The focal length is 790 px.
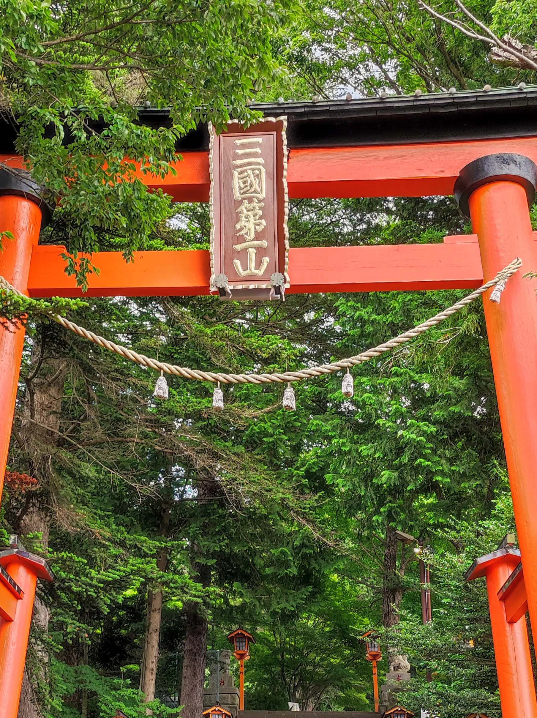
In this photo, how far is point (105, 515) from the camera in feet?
36.6

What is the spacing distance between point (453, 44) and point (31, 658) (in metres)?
11.4

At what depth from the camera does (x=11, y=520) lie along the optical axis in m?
8.20

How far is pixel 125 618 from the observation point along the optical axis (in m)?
13.6

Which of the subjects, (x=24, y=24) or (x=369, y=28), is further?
(x=369, y=28)

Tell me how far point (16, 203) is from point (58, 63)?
5.75 ft

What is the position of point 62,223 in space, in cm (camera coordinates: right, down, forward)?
(-179, -115, 705)

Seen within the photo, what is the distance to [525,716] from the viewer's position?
5808 millimetres

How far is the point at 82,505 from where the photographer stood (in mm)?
9438

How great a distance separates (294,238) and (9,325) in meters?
9.10

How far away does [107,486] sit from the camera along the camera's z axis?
1163 centimetres

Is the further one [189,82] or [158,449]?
[158,449]

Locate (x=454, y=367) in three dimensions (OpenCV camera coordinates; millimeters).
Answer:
(2687, 171, 11861)

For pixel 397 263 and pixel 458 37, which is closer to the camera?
pixel 397 263

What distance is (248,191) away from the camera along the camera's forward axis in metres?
6.77

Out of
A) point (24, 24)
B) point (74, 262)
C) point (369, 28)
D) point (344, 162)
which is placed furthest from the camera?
point (369, 28)

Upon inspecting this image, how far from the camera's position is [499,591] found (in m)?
6.31

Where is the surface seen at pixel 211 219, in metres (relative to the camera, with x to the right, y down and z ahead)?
(-0.48, -1.10, 6.71)

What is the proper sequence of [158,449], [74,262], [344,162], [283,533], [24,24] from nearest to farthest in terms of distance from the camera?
[24,24] < [74,262] < [344,162] < [158,449] < [283,533]

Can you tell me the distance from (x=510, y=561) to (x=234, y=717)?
29.1 feet

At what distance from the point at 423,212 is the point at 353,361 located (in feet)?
27.1

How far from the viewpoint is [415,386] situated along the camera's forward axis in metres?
12.4

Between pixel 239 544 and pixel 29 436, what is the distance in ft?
15.9
